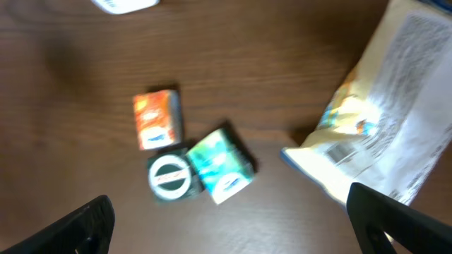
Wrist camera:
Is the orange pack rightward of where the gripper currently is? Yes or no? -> No.
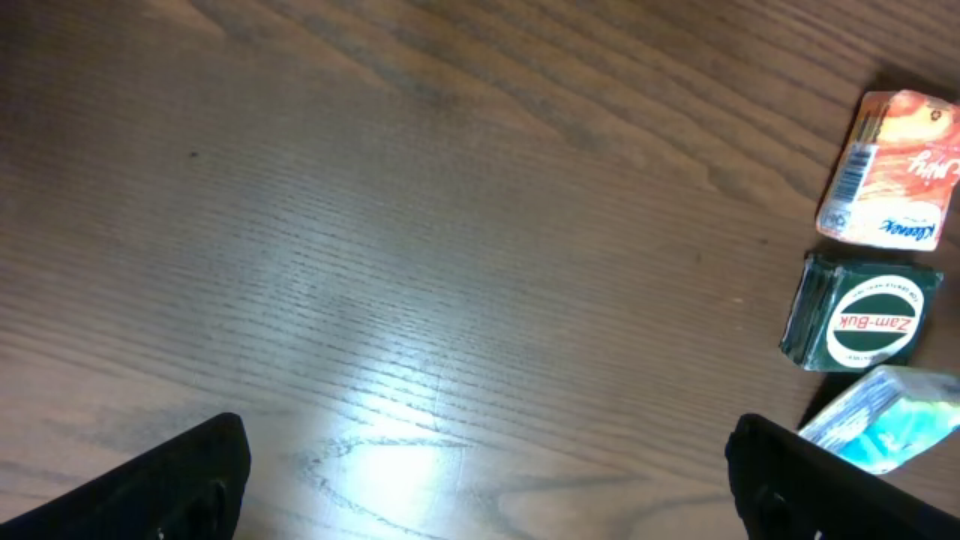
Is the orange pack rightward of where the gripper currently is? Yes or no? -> Yes.
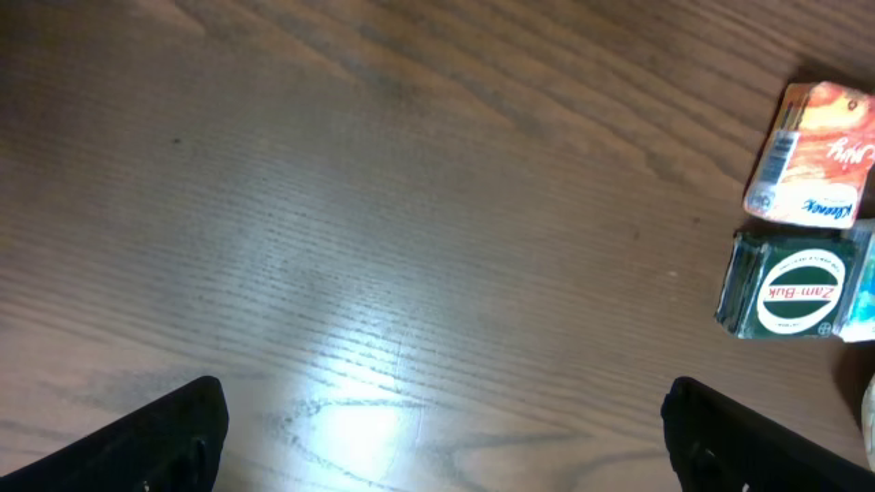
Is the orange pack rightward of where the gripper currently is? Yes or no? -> Yes.
